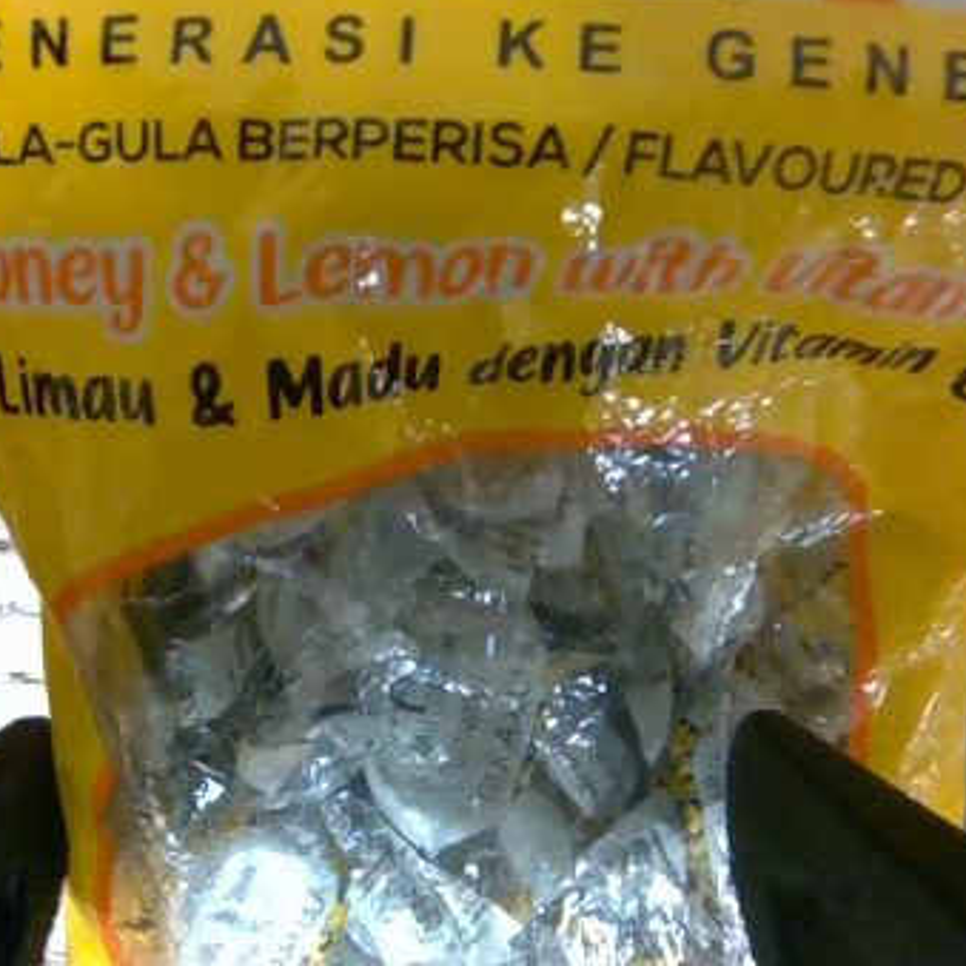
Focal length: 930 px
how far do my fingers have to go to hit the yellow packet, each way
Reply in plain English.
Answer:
1 cm to the right, 5 cm up and 0 cm back, gripper frame.
